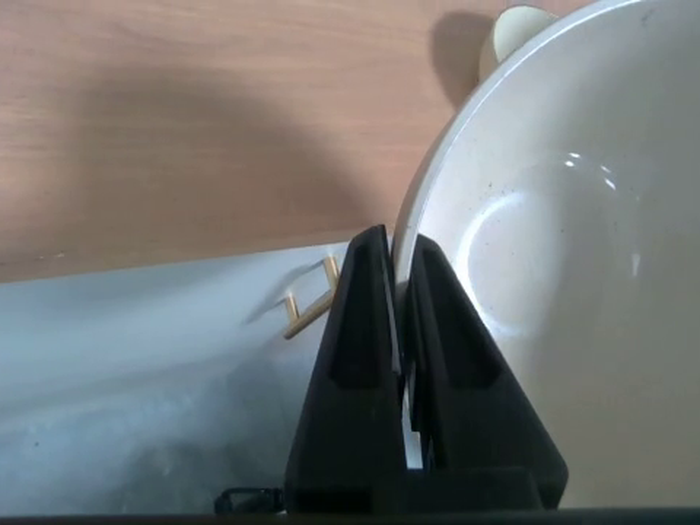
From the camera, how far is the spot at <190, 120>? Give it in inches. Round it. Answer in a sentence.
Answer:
The estimated depth of the spot at <190, 120> from the camera is 8 inches.
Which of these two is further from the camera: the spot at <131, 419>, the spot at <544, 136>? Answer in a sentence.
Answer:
Of the spot at <131, 419> and the spot at <544, 136>, the more remote from the camera is the spot at <131, 419>.
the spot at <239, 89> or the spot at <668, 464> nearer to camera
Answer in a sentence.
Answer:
Depth-wise, of the spot at <239, 89> and the spot at <668, 464>, the nearer is the spot at <668, 464>.
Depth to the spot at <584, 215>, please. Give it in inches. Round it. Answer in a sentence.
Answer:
The depth of the spot at <584, 215> is 6 inches.
